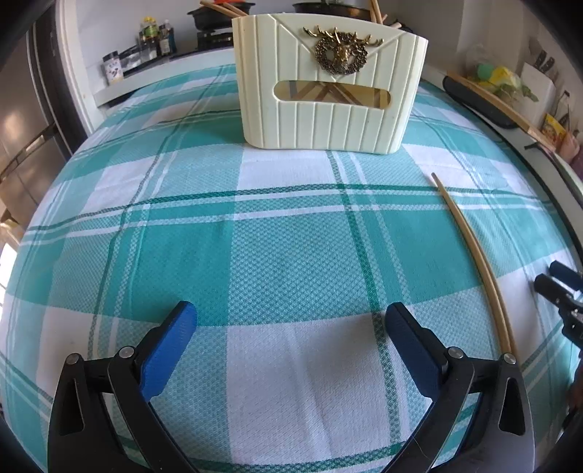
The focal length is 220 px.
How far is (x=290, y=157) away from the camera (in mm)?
188

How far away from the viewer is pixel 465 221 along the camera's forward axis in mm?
144

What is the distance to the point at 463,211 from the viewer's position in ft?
0.51

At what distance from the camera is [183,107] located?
11.15 inches

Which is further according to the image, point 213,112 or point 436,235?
point 213,112

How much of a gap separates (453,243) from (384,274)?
7.0 cm

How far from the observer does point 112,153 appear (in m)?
0.22

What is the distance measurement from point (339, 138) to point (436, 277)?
0.14m

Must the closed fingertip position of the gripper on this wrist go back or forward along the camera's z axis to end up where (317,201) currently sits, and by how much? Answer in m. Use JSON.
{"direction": "forward", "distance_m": 0.026}

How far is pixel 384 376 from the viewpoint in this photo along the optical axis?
0.294ft

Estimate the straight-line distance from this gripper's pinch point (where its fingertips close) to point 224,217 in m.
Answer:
0.07

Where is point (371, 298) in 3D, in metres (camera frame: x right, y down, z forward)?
(0.045, 0.031, 0.115)

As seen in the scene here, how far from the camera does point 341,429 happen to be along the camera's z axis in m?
0.08

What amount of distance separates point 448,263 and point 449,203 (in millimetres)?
64

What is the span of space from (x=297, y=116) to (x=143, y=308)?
180 mm

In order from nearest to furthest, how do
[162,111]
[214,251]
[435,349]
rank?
[435,349] < [214,251] < [162,111]

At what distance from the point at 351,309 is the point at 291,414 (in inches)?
2.44

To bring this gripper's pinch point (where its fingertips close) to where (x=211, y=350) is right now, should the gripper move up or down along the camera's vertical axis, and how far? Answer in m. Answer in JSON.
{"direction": "down", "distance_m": 0.020}

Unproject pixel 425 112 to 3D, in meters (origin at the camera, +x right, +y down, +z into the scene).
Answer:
(0.236, -0.224, 0.292)

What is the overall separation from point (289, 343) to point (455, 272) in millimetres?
118

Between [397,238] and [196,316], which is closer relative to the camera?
[196,316]

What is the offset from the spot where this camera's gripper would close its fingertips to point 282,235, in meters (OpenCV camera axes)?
(-0.004, -0.038, 0.010)

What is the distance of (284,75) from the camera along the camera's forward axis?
137 millimetres

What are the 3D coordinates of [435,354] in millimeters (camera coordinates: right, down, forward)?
(53, 42, 62)

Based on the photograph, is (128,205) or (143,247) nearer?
(143,247)

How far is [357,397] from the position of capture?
85 mm

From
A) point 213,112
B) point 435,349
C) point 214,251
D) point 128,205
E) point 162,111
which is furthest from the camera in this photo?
point 162,111
